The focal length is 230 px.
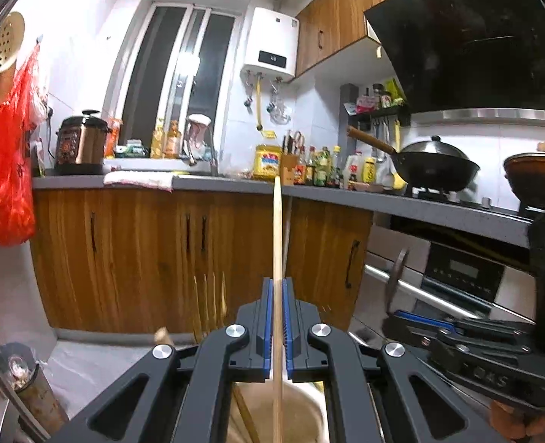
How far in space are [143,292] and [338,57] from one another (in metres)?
1.501

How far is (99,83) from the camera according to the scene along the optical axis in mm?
903

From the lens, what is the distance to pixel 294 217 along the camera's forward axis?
39.89 inches

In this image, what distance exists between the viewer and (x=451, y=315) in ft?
1.062

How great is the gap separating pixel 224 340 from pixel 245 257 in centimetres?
95.0

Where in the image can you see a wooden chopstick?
(277, 246)

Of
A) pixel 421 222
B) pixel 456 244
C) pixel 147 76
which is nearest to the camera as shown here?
pixel 456 244

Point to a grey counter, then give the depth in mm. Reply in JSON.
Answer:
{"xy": [354, 196], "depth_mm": 632}

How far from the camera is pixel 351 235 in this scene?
68.0 cm

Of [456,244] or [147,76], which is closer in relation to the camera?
[456,244]

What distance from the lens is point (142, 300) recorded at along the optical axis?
0.848 meters

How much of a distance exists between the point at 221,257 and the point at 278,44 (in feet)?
4.624

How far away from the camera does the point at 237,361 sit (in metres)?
0.066

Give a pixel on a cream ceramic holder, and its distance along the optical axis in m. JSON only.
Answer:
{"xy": [309, 405], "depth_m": 0.118}

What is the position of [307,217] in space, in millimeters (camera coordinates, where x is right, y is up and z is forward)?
(137, 14, 910)

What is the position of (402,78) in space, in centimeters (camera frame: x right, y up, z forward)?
(60.8, 68.5, 83.1)

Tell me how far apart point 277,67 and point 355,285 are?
1369 millimetres

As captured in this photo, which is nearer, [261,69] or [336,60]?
[336,60]

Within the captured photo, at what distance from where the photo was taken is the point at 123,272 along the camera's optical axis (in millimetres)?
800

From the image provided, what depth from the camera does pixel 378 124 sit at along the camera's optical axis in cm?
116.6
